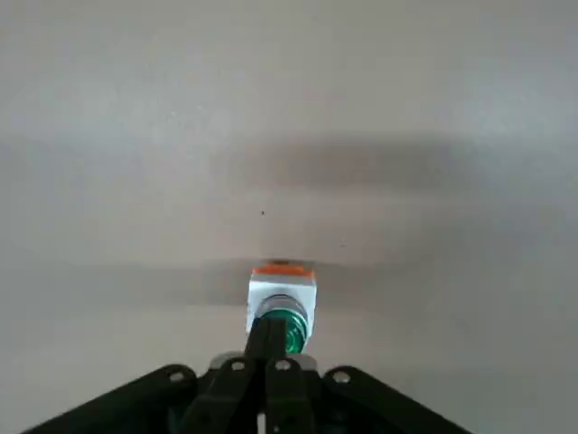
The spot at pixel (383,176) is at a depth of 22.3cm.
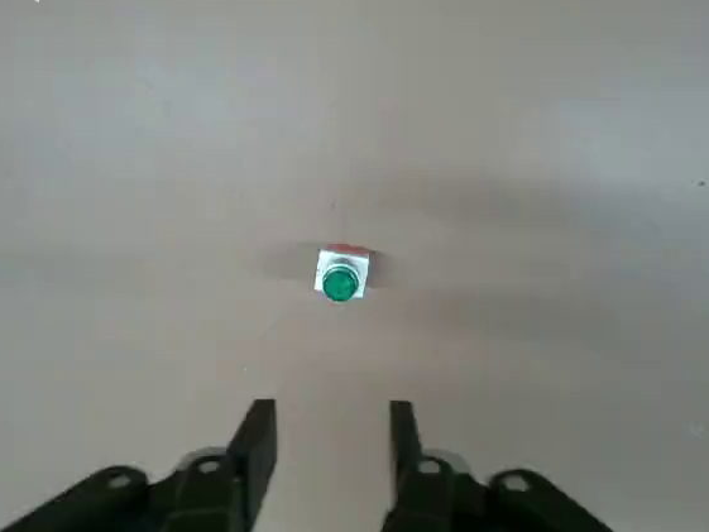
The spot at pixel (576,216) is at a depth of 39.6cm.
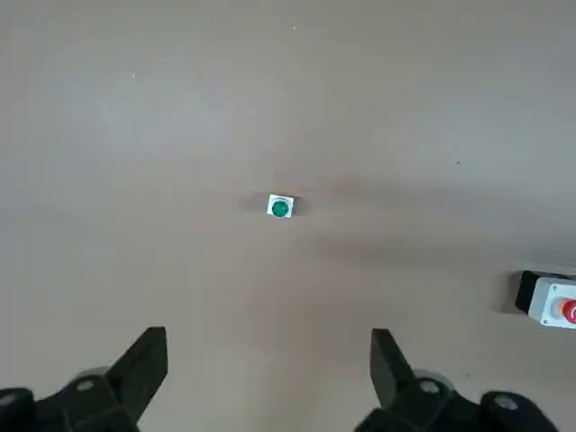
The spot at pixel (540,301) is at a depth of 55.7cm.
